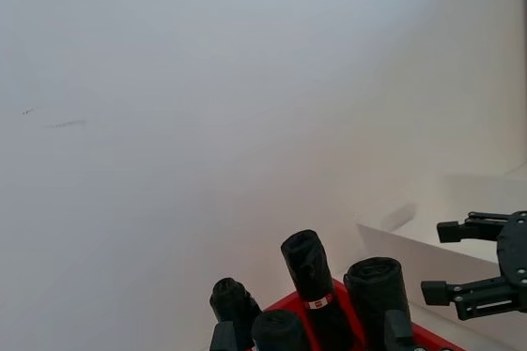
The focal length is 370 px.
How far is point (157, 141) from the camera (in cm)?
46.2
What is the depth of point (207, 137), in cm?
49.1
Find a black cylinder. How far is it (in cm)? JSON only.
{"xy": [302, 250], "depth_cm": 39.3}
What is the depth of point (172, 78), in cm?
45.9
